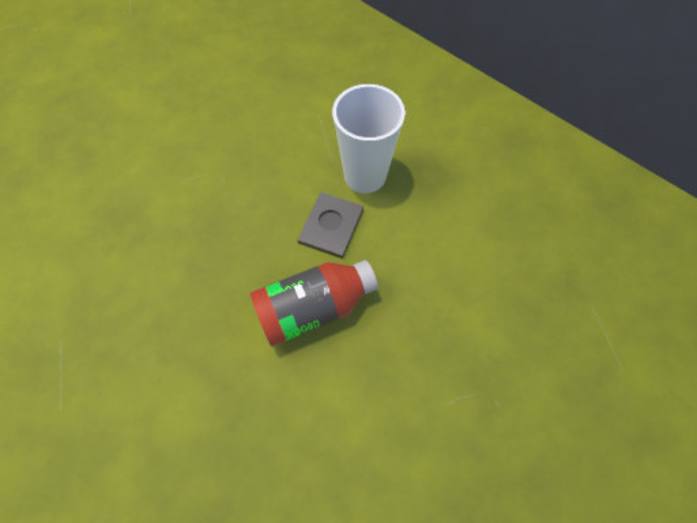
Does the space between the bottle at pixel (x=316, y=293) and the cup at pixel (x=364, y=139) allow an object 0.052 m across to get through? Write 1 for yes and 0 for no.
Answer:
1
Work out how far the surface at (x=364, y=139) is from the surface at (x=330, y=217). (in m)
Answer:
0.106 m.
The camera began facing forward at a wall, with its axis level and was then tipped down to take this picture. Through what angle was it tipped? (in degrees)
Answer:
66°.
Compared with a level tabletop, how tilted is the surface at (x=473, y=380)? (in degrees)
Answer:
0°.
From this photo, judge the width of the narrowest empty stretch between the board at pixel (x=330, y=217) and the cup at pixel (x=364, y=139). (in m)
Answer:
0.018 m.
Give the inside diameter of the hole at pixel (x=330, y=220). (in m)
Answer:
0.025 m.
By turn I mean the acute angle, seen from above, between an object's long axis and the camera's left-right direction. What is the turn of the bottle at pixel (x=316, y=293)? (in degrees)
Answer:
24°.
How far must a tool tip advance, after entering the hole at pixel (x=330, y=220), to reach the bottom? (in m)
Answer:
0.005 m.
